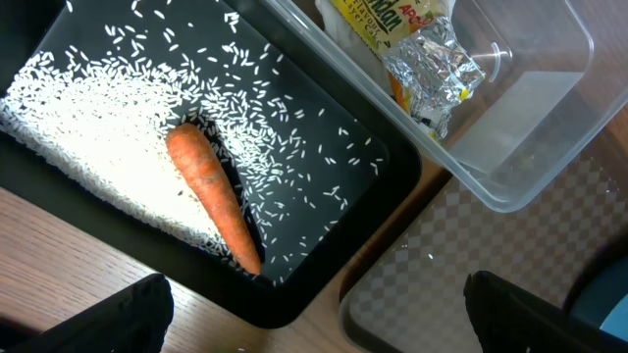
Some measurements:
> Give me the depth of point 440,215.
Estimated at 29.5 centimetres.
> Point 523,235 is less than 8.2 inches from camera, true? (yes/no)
No
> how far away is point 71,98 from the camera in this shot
About 22.1 centimetres.
